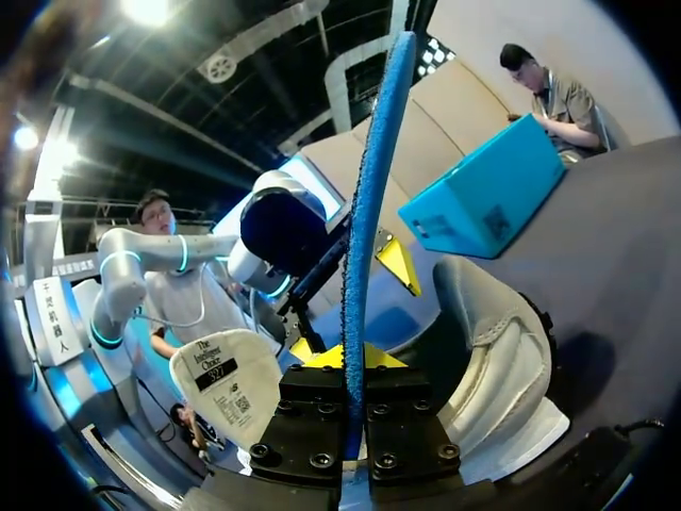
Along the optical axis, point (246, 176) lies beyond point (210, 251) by 421.1 cm.
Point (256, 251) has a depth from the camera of 19.8 cm.
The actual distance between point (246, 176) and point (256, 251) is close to 569.6 cm.
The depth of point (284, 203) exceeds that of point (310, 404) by 11.8 cm.
